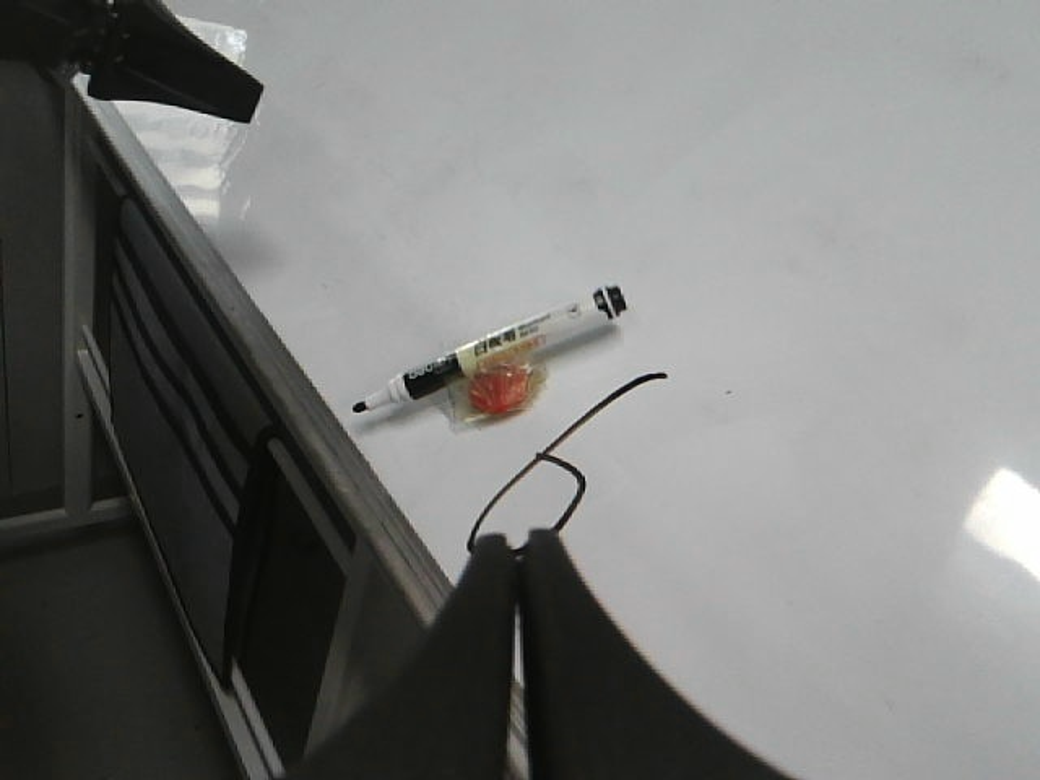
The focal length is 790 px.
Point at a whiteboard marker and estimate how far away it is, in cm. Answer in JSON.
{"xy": [540, 332], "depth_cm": 37.3}
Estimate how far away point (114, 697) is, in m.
1.120
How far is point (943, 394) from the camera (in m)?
0.310
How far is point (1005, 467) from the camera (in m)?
0.289
